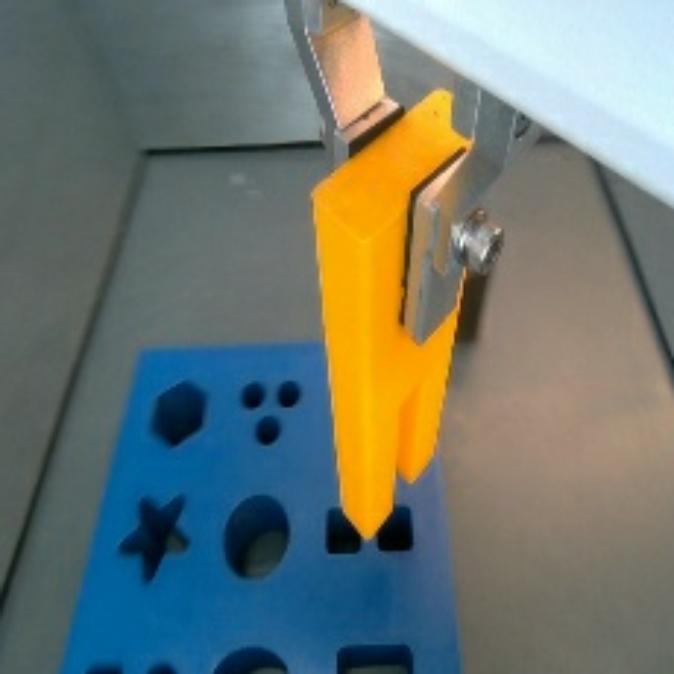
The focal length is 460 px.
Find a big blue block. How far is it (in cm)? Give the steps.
Position in the image: (221, 452)
Edges: (95, 545), (446, 545)
Apparent size = 446 − 95 = 351 px
Actual size ≈ 22.5 cm
Depth = focal length × actual size ÷ apparent size = 460 × 22.5 ÷ 351 = 29.5 cm
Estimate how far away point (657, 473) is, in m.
0.363
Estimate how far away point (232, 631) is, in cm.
26.9
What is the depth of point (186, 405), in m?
0.364
